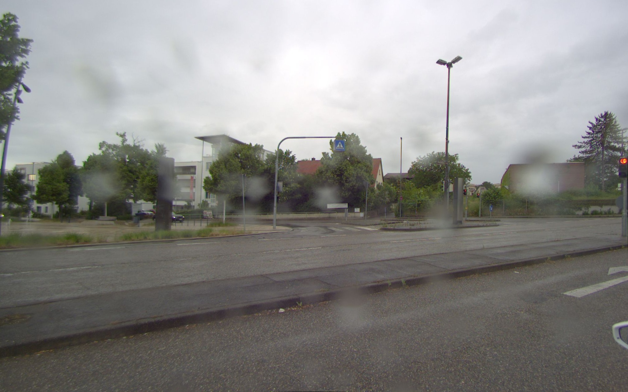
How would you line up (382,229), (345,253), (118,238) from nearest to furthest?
1. (345,253)
2. (118,238)
3. (382,229)

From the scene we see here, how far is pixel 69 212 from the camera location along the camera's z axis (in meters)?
69.8

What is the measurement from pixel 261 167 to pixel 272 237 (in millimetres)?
36611

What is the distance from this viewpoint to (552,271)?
21.9 ft

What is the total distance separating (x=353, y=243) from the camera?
1096 cm

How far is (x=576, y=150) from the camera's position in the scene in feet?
226

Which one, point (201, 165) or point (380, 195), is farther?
point (201, 165)

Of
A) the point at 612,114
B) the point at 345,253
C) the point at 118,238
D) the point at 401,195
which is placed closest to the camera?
the point at 345,253

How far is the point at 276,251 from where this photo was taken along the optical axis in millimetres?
9056

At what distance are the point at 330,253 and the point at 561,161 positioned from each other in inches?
3121

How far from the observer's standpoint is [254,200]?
5018cm

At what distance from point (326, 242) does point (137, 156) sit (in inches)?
2249

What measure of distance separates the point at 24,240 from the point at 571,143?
3397 inches

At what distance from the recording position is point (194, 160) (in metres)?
77.1

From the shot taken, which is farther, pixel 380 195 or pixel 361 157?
pixel 380 195

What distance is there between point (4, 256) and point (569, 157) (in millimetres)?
97302

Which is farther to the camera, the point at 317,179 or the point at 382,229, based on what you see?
the point at 317,179

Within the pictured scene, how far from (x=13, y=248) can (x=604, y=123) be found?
8611cm

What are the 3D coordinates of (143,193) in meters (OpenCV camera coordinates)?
(-16.46, -0.46, 30.59)

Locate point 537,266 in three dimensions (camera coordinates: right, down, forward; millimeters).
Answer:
(5000, 1477, 7297)

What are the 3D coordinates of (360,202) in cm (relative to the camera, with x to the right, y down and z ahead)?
(614, 55, 4524)

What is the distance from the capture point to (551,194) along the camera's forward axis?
37.9 meters

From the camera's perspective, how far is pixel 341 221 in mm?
27274
